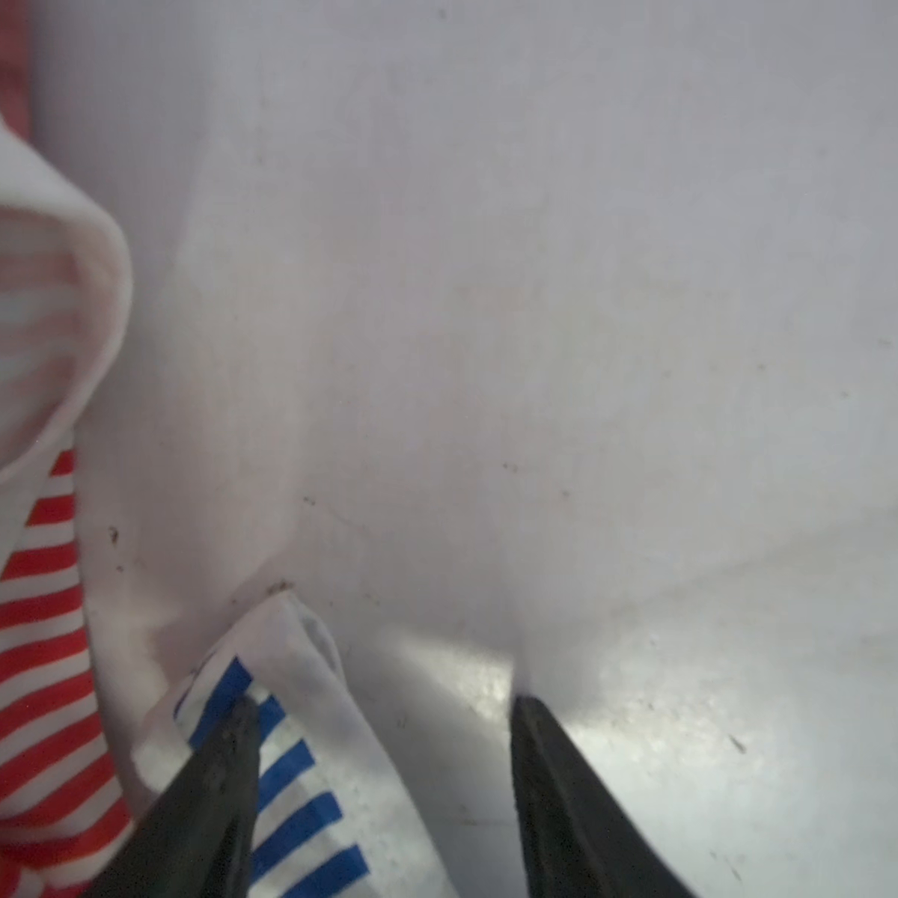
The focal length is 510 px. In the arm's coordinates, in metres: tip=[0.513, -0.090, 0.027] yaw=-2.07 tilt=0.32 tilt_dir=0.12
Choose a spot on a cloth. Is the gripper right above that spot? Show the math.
Cloth: at (342, 840)
Spot straight below the gripper: (389, 735)
Gap right in the picture ≈ -0.008 m
Gap up in the picture ≈ -0.017 m
Picture right, in the arm's axes = (cos(yaw), sin(yaw)) = (cos(-2.07), sin(-2.07)) = (-0.479, -0.878)
Picture up, in the arm's axes = (-sin(yaw), cos(yaw)) = (0.878, -0.479)
Move = gap right · picture right + gap up · picture up = -0.008 · (-0.479, -0.878) + (-0.017) · (0.878, -0.479) = (-0.011, 0.015) m
Target = tip + move = (0.513, -0.090) + (-0.011, 0.015) = (0.502, -0.075) m
Length of the move = √((-0.011)² + 0.015²) = 0.019 m
Lined up (within 0.02 m)? 0.019 < 0.02, so yes
